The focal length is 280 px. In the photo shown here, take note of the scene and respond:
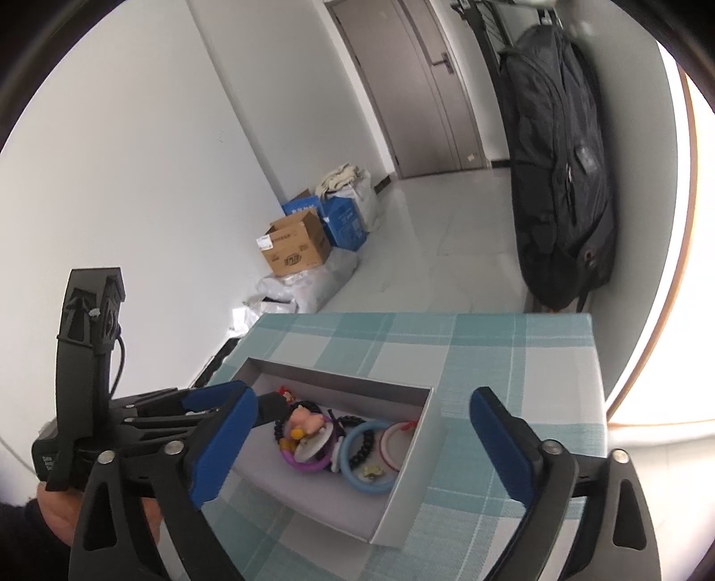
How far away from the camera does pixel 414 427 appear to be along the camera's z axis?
0.18 m

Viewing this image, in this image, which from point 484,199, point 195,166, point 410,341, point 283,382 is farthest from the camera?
point 484,199

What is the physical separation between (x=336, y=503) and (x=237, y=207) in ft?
4.14

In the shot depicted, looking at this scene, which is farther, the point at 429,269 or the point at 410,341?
the point at 429,269

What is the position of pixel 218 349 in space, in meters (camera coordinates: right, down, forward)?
(-0.641, 0.171, 1.085)

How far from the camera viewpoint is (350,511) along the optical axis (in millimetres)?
162

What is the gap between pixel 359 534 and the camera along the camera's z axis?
5.70 inches

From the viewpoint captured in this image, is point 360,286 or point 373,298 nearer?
point 373,298

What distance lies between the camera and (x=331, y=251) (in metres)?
1.29

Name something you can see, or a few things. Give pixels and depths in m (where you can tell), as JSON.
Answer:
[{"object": "blue ring", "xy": [357, 465]}, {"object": "red-rimmed badge", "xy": [396, 444], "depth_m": 0.179}, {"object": "teal checked table", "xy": [513, 352], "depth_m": 0.219}]

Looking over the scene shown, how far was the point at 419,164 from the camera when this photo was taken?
222.0cm

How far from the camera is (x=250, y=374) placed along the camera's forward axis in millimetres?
249

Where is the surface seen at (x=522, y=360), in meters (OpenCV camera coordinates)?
(0.137, 0.043, 0.209)

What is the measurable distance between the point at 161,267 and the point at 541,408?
116.0 cm

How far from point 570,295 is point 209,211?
4.093 ft

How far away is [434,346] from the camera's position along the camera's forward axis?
264mm

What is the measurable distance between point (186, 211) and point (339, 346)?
3.332 ft

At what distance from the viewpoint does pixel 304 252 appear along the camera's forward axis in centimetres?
116.2
